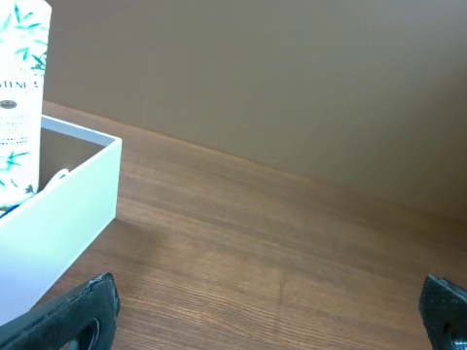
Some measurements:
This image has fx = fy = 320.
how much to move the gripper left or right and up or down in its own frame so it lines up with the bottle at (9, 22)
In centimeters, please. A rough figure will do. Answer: Go 21 cm left and 8 cm up.
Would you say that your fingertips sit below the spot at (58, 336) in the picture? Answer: No.
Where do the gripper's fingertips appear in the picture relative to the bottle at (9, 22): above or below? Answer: In the picture, the gripper's fingertips are below the bottle at (9, 22).
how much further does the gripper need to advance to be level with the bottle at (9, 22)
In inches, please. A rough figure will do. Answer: 8 in more.
